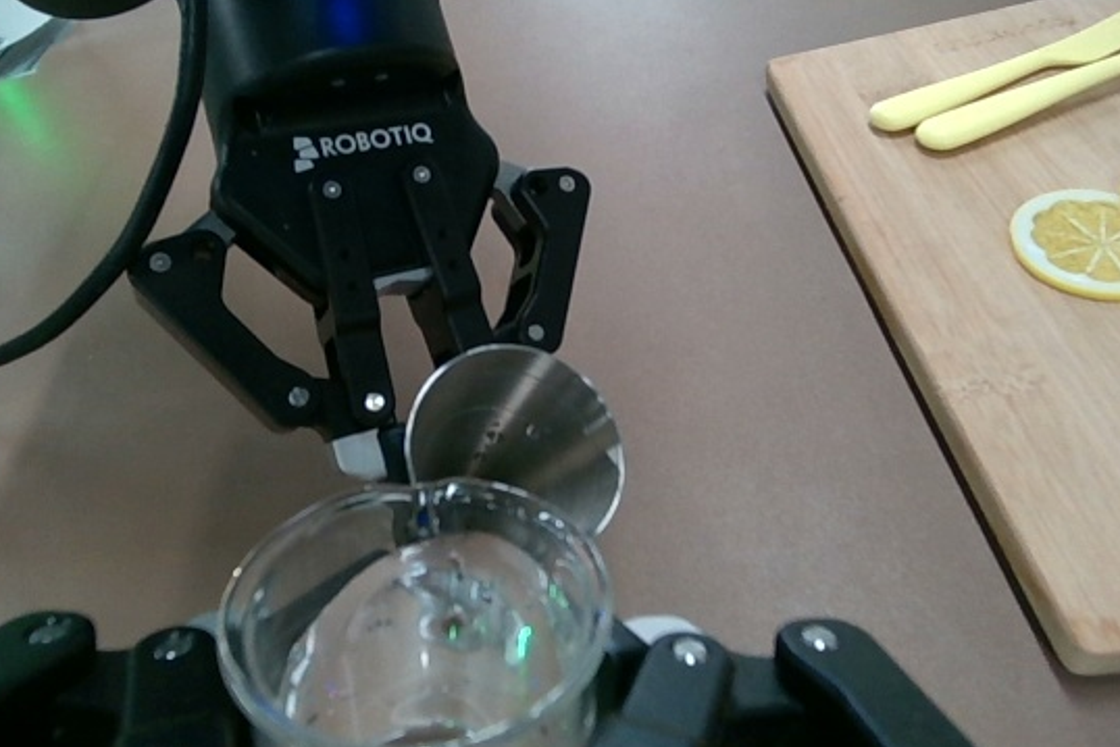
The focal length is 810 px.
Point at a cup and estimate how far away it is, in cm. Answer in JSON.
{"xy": [415, 629], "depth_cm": 11.4}
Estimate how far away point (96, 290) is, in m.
0.21
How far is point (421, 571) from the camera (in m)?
0.12
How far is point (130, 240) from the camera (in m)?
0.20
